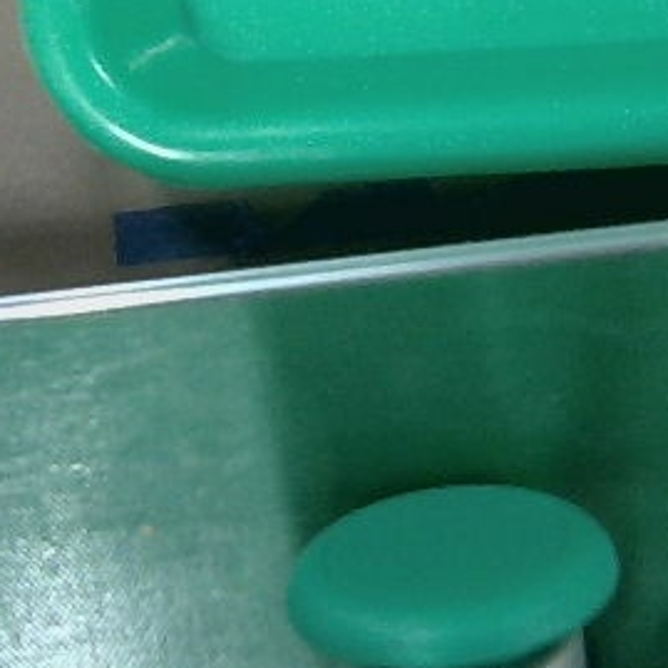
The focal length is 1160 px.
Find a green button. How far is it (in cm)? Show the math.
Pixel: (438, 582)
Edges: (291, 581), (614, 581)
Size in the image = 614 - 291 = 323 px
Actual size ≈ 3.8 cm
Depth = focal length · actual size / size in the image = 1160 · 3.8 / 323 = 13.6 cm
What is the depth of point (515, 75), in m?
0.195
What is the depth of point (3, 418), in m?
0.151
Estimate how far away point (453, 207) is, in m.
0.211
